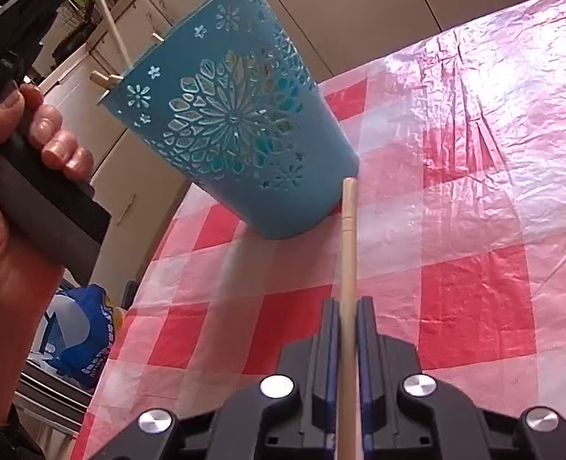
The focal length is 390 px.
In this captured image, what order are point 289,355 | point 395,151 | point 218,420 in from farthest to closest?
point 395,151, point 289,355, point 218,420

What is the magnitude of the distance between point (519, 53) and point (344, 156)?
16.1 centimetres

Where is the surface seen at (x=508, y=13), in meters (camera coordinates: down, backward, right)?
(-0.199, -0.271, 0.197)

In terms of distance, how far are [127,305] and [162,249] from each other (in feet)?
2.048

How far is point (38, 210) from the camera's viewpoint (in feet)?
0.575

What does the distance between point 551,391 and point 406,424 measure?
0.087 meters

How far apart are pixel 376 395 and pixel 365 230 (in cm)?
16.5

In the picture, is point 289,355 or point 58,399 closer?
point 289,355

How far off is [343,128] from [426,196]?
0.133m

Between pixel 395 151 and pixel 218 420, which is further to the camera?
pixel 395 151

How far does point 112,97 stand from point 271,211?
12.7 centimetres

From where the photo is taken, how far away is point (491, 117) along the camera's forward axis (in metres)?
0.220

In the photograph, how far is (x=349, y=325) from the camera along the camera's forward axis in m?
0.113

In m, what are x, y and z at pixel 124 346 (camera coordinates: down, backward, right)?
(0.108, -0.335, -0.151)

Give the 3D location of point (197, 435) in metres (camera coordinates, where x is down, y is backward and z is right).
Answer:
(0.045, -0.077, -0.020)

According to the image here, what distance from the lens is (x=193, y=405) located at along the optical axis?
23.5 centimetres

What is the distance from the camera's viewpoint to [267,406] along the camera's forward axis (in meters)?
0.074

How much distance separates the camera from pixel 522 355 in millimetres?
130

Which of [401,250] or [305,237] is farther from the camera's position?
[305,237]

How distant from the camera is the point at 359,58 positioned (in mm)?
1096

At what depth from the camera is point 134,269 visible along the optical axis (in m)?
1.348

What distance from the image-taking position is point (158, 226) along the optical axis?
146.8 centimetres

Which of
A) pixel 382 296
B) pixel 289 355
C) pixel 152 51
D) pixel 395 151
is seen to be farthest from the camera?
pixel 395 151
